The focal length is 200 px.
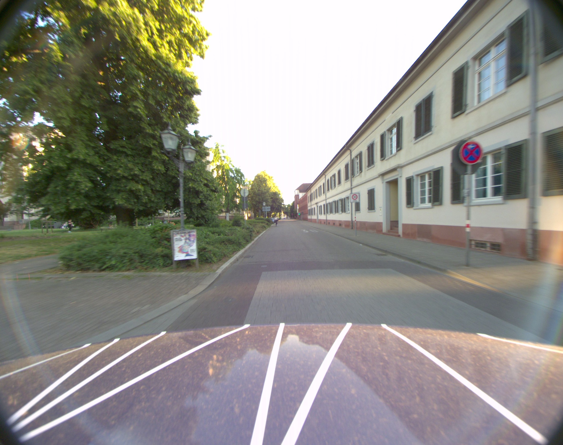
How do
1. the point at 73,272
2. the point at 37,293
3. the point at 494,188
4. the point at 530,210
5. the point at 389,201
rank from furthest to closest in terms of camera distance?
the point at 389,201 > the point at 494,188 > the point at 73,272 > the point at 530,210 > the point at 37,293

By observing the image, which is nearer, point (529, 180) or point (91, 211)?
point (529, 180)

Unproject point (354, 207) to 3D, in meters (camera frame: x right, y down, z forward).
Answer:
(6.84, -1.64, 18.86)

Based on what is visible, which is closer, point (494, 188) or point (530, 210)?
point (530, 210)

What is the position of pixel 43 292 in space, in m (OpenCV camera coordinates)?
(-5.87, 1.65, 4.85)

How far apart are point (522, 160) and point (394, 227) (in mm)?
7882

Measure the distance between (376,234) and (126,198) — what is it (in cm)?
1555

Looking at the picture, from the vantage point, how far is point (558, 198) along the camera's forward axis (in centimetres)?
476

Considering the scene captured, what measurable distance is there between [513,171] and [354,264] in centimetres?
519

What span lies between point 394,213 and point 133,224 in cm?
1752

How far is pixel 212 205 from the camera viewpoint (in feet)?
49.8

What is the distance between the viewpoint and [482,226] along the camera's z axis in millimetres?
6714

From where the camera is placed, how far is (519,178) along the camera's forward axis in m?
5.55

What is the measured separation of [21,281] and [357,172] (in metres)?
20.2

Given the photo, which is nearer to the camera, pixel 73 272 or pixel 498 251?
pixel 73 272

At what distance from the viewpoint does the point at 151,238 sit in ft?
26.6

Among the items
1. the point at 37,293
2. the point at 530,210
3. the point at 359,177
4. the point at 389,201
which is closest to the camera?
the point at 37,293

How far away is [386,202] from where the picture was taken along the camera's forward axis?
514 inches

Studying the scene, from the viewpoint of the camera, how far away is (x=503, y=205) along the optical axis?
5992 millimetres

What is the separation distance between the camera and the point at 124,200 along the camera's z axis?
10261 millimetres

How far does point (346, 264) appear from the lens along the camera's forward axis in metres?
6.97

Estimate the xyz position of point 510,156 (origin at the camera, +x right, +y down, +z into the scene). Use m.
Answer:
(6.55, -1.94, 5.69)

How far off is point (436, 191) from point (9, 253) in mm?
19037
